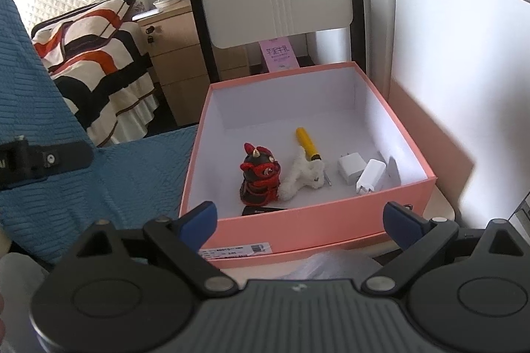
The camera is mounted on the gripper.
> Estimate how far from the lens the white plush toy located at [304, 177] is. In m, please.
Roughly 0.428 m from the viewpoint.
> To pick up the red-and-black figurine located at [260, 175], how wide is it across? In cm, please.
5.5 cm, roughly.
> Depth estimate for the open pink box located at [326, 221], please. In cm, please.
Estimated at 29.6 cm.
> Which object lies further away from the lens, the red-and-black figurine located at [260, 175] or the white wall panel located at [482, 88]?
That would be the red-and-black figurine.
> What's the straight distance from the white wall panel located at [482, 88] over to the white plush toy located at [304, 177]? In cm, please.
Around 28.9 cm, point to point.
